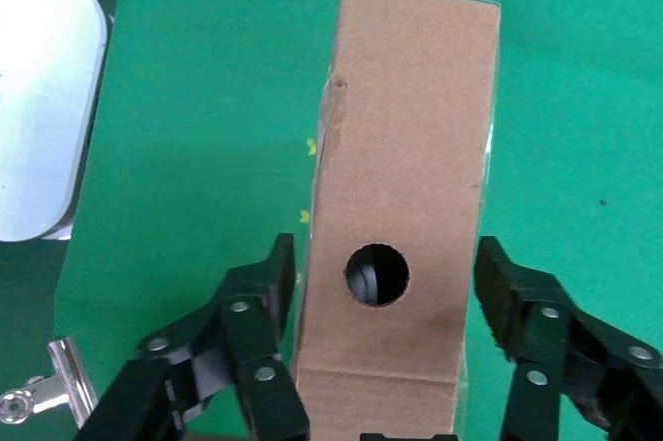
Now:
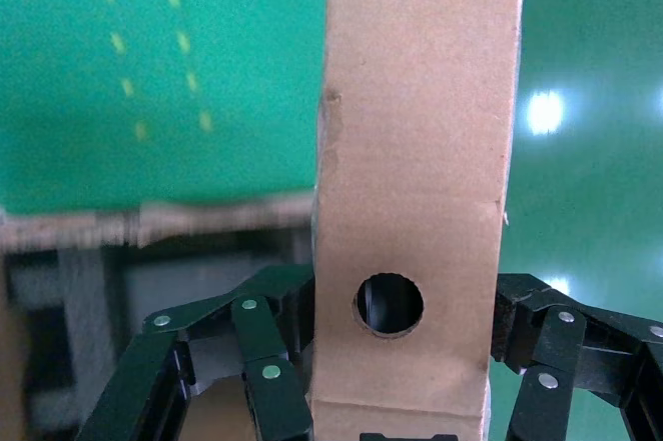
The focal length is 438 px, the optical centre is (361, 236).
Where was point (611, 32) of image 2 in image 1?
out of view
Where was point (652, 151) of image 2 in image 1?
out of view
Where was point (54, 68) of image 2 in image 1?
[213, 241]
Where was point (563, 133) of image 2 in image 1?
out of view
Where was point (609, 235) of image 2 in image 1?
out of view
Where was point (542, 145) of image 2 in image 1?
out of view
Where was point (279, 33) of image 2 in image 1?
[512, 236]
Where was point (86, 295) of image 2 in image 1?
out of view
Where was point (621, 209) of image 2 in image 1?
out of view
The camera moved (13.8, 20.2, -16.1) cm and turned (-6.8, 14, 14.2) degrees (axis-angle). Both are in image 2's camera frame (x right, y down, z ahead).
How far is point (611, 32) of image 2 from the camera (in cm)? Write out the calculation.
In image 1: out of view, so can't triangulate
Estimated depth ~ 69.8 cm
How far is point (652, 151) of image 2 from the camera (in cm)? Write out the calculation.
In image 1: out of view, so can't triangulate
Estimated depth ~ 73.2 cm
